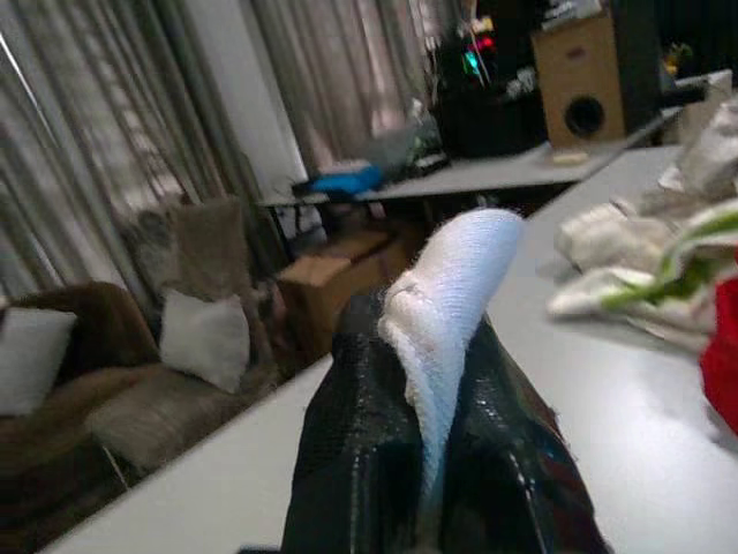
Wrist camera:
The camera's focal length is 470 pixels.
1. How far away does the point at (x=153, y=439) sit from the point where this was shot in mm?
1080
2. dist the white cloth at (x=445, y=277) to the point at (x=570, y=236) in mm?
629
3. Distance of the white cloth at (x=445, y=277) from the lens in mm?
66
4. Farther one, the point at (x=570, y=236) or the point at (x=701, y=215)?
point at (x=570, y=236)
